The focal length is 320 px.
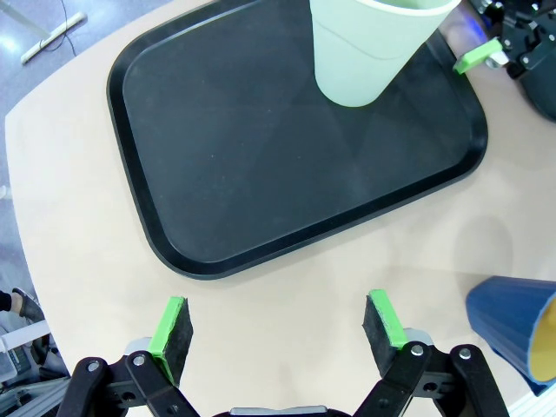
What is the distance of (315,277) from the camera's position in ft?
0.904

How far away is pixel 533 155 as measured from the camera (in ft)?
0.867

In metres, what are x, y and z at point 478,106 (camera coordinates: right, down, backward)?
(0.200, -0.108, -0.257)

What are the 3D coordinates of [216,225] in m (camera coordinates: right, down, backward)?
(-0.054, 0.010, -0.278)

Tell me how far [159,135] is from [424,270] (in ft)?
0.929

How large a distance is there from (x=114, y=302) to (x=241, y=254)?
5.79 inches

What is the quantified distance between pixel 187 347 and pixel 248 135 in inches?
7.95

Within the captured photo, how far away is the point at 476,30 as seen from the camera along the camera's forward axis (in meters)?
0.271

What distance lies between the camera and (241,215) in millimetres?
277

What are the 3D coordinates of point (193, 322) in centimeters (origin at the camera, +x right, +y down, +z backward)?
(-8.0, 10.3, -28.0)

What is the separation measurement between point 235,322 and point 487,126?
0.322m

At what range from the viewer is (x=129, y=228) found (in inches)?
11.29

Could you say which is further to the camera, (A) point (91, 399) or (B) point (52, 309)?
(B) point (52, 309)

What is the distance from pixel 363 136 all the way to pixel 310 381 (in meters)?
0.236

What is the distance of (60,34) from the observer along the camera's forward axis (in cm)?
123.7

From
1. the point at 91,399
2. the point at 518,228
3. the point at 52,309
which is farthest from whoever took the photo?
the point at 52,309

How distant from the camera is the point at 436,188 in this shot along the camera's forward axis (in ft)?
0.842

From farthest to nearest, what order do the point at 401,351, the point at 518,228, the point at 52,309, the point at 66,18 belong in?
the point at 66,18 > the point at 52,309 > the point at 518,228 > the point at 401,351

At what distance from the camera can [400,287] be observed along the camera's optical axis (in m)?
0.271

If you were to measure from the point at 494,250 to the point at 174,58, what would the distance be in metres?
0.383

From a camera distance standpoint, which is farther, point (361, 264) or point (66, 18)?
point (66, 18)

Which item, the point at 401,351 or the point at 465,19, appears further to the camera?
the point at 465,19

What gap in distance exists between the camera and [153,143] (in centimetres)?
28.4
